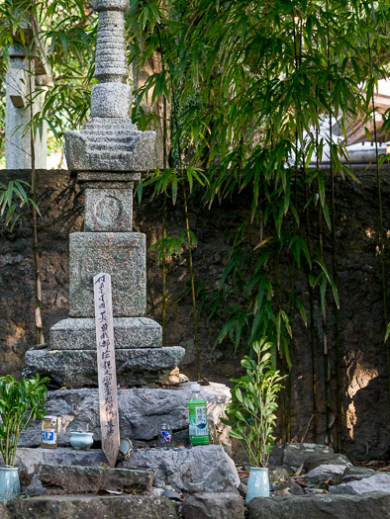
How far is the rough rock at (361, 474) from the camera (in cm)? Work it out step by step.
Opposite edges: (342, 479), (376, 471)
Physical span ≈ 15.6 cm
Span in the image = √((376 - 342)² + (479 - 471)²) = 35 px
Focal length ≈ 920 px
Distance = focal length · physical span / span in the image = 920 · 15.6 / 35 = 410.1 cm
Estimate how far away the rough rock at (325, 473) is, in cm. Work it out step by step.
Opposite edges: (304, 476), (347, 467)
Physical span ≈ 19.8 cm
Span in the image = √((347 - 304)² + (476 - 467)²) = 44 px
Distance = focal length · physical span / span in the image = 920 · 19.8 / 44 = 414.0 cm
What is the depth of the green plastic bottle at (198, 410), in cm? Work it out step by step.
Opposite edges: (195, 383), (199, 445)
Physical span ≈ 26.3 cm
Span in the image = √((199 - 195)² + (445 - 383)²) = 62 px
Distance = focal length · physical span / span in the image = 920 · 26.3 / 62 = 390.3 cm
